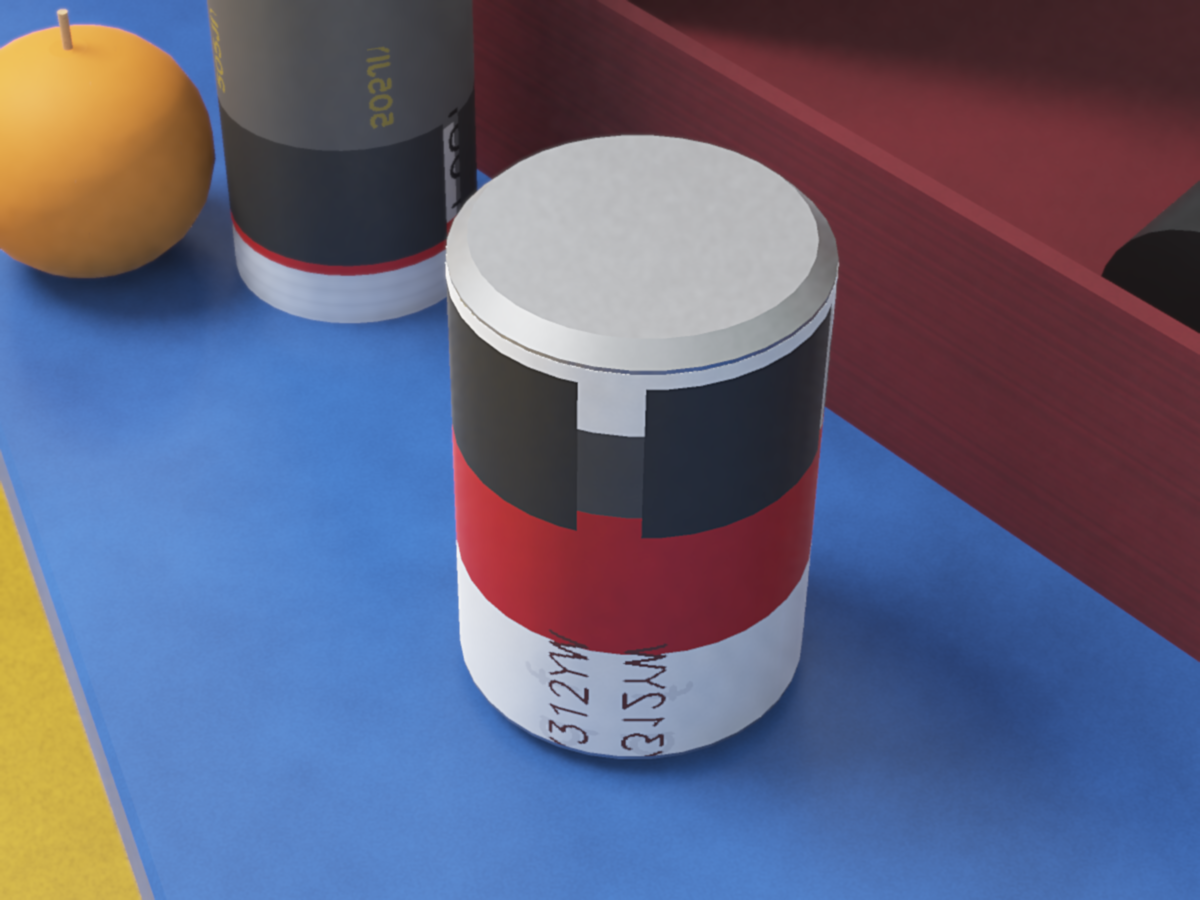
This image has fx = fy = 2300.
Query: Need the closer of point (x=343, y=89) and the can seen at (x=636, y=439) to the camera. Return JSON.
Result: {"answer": "can seen at (x=636, y=439)"}
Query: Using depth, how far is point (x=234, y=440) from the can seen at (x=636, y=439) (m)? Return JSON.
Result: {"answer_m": 0.167}
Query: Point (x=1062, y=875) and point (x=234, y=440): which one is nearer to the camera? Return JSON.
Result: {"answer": "point (x=1062, y=875)"}
